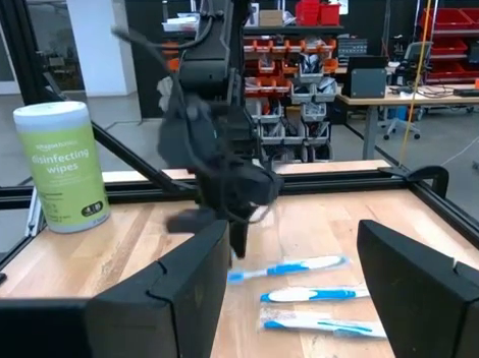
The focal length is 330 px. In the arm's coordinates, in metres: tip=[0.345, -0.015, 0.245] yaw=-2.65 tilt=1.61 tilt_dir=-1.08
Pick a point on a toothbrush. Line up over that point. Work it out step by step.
Toothbrush: at (324, 261)
Going straight down, the gripper lands: below the image
Gap right in the image ≈ 0.073 m
Gap up in the image ≈ 0.318 m
Image right, in the arm's axes = (cos(yaw), sin(yaw)) = (cos(-2.65), sin(-2.65)) = (-0.882, -0.472)
Image up, in the arm's axes = (-sin(yaw), cos(yaw)) = (0.472, -0.882)
Move = gap right × image right + gap up × image up = 0.073 × (-0.882, -0.472) + 0.318 × (0.472, -0.882) = (0.086, -0.315) m
Target = tip + move = (0.345, -0.015) + (0.086, -0.315) = (0.431, -0.330) m
Length of the move = √(0.086² + (-0.315)²) = 0.327 m
Already lined up (within 0.02 m)? 0.327 ≥ 0.02, so no
